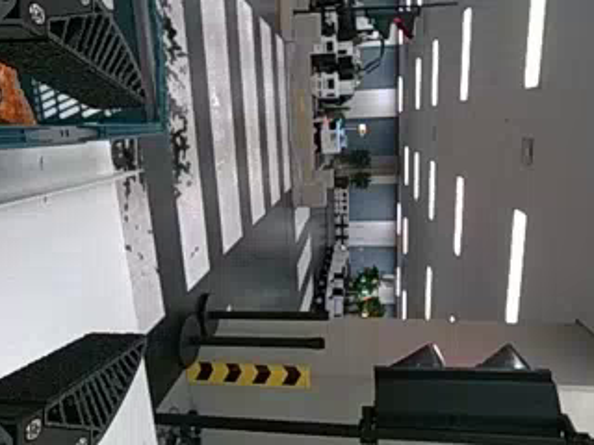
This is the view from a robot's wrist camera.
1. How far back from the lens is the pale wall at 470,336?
9.3 feet.
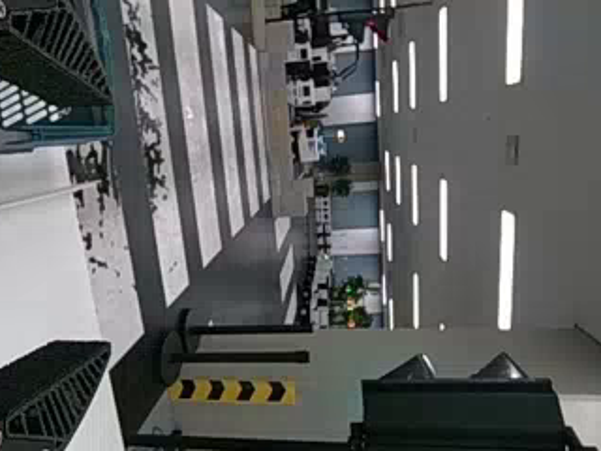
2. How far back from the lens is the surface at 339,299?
35.9 feet.
